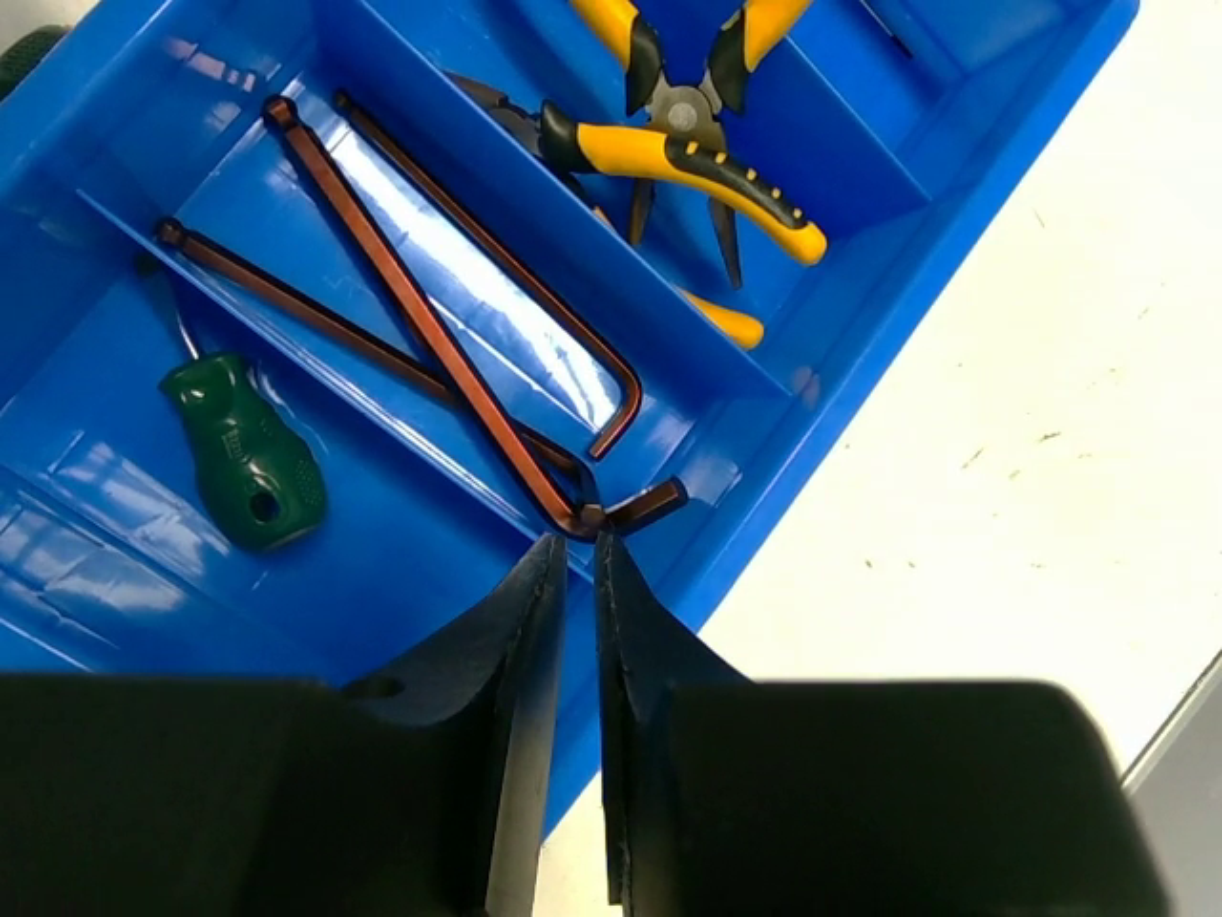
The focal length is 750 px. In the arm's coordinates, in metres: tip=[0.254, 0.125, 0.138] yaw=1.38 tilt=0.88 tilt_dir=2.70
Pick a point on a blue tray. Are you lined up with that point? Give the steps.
Blue tray: at (134, 128)
Going straight down, the gripper lands at: (500, 505)
Gap right in the image ~ -0.096 m
Gap up in the image ~ 0.099 m
Image right, in the arm's axes = (cos(yaw), sin(yaw)) = (cos(1.38), sin(1.38)) = (0.190, 0.982)
Image up, in the arm's axes = (-sin(yaw), cos(yaw)) = (-0.982, 0.190)
Move = gap right * image right + gap up * image up = -0.096 * (0.190, 0.982) + 0.099 * (-0.982, 0.190) = (-0.115, -0.075) m
Goal = tip + move = (0.254, 0.125) + (-0.115, -0.075) = (0.139, 0.050) m
Length of the move = sqrt((-0.115)**2 + (-0.075)**2) = 0.137 m
Lined up (within 0.02 m)? 0.137 >= 0.02, so no
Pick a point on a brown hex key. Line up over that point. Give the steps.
Brown hex key: at (583, 520)
Going straight down, the gripper lands at: (500, 505)
Gap right in the image ~ 0.025 m
Gap up in the image ~ -0.004 m
Image right, in the arm's axes = (cos(yaw), sin(yaw)) = (cos(1.38), sin(1.38)) = (0.190, 0.982)
Image up, in the arm's axes = (-sin(yaw), cos(yaw)) = (-0.982, 0.190)
Move = gap right * image right + gap up * image up = 0.025 * (0.190, 0.982) + (-0.004) * (-0.982, 0.190) = (0.009, 0.024) m
Goal = tip + move = (0.254, 0.125) + (0.009, 0.024) = (0.263, 0.149) m
Length of the move = sqrt(0.009**2 + 0.024**2) = 0.026 m
Lined up before the move (within 0.02 m)? 0.026 >= 0.02, so no
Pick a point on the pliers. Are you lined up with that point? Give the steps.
Pliers: at (684, 113)
Going straight down, the gripper lands at: (500, 505)
Gap right in the image ~ 0.051 m
Gap up in the image ~ 0.123 m
Image right, in the arm's axes = (cos(yaw), sin(yaw)) = (cos(1.38), sin(1.38)) = (0.190, 0.982)
Image up, in the arm's axes = (-sin(yaw), cos(yaw)) = (-0.982, 0.190)
Move = gap right * image right + gap up * image up = 0.051 * (0.190, 0.982) + 0.123 * (-0.982, 0.190) = (-0.111, 0.073) m
Goal = tip + move = (0.254, 0.125) + (-0.111, 0.073) = (0.143, 0.198) m
Length of the move = sqrt((-0.111)**2 + 0.073**2) = 0.133 m
Lined up (within 0.02 m)? 0.133 >= 0.02, so no
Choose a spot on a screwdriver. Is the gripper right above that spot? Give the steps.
Screwdriver: at (260, 486)
Going straight down, the gripper lands at: (500, 505)
Gap right in the image ~ -0.072 m
Gap up in the image ~ 0.009 m
Image right, in the arm's axes = (cos(yaw), sin(yaw)) = (cos(1.38), sin(1.38)) = (0.190, 0.982)
Image up, in the arm's axes = (-sin(yaw), cos(yaw)) = (-0.982, 0.190)
Move = gap right * image right + gap up * image up = -0.072 * (0.190, 0.982) + 0.009 * (-0.982, 0.190) = (-0.023, -0.069) m
Goal = tip + move = (0.254, 0.125) + (-0.023, -0.069) = (0.231, 0.056) m
Length of the move = sqrt((-0.023)**2 + (-0.069)**2) = 0.073 m
Lined up (within 0.02 m)? 0.073 >= 0.02, so no
